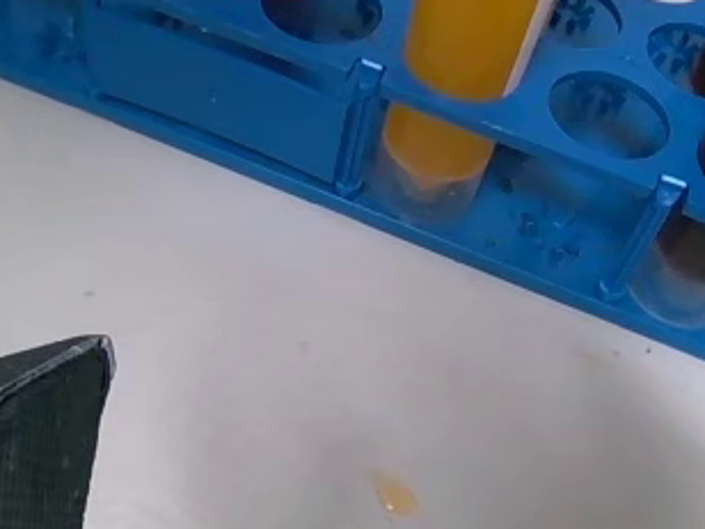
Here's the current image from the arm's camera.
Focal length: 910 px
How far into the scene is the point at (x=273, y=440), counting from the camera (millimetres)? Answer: 192 mm
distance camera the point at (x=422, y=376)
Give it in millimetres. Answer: 208 mm
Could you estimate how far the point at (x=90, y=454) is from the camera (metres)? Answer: 0.094 m
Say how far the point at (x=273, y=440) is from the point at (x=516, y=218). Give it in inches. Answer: 3.4 in
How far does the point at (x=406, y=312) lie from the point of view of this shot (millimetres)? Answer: 220 mm
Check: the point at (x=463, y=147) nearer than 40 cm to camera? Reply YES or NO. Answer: YES
